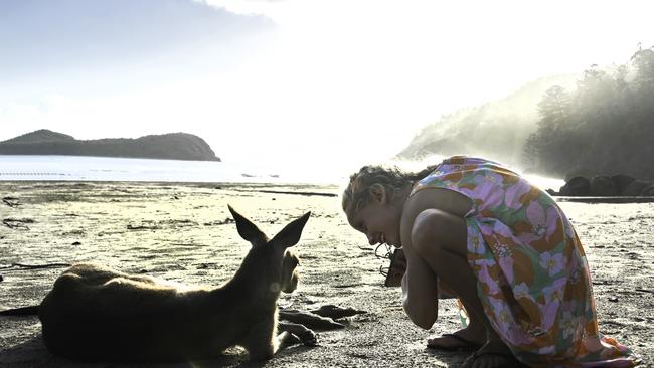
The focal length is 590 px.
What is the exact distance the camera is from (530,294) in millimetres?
2986

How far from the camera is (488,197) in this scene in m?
3.17

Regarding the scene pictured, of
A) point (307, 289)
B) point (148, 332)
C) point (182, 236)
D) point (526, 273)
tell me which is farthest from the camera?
point (182, 236)

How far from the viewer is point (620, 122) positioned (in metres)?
67.4

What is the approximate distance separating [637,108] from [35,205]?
6730 centimetres

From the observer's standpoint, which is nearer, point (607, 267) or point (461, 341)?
point (461, 341)

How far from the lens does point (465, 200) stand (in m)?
3.21

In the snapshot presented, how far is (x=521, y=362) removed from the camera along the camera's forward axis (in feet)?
10.7

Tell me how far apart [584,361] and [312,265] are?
453 cm

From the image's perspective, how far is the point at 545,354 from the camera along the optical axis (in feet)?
10.1

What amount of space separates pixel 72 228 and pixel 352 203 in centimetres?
989

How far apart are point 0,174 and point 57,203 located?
30391 millimetres

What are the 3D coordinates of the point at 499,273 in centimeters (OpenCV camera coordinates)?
(89, 46, 303)

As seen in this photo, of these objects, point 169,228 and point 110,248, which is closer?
point 110,248

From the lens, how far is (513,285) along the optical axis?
3004 millimetres

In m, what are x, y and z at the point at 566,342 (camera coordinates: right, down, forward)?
(1.25, 0.83, 3.06)

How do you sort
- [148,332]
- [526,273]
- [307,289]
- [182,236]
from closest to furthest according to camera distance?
[526,273]
[148,332]
[307,289]
[182,236]

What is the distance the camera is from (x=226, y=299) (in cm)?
401

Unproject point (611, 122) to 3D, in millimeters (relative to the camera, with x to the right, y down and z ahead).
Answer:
(32916, -7166, 68062)

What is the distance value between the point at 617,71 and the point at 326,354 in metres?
85.6

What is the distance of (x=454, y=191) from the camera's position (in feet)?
10.6

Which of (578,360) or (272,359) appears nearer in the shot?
(578,360)

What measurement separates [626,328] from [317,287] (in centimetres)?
288
